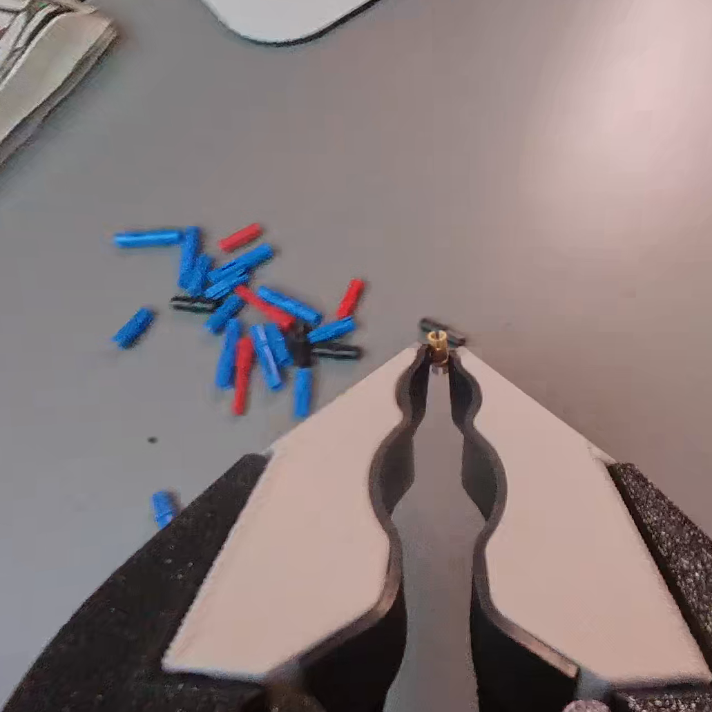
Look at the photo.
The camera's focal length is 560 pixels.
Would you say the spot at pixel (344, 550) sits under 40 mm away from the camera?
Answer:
no
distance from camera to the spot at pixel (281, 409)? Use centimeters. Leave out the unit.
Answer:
18.9
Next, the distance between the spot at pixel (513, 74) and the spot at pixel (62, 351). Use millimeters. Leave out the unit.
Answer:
199
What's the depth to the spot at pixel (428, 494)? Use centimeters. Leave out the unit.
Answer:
16.8
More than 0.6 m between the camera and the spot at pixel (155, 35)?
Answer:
no
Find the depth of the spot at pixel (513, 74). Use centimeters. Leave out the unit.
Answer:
22.7
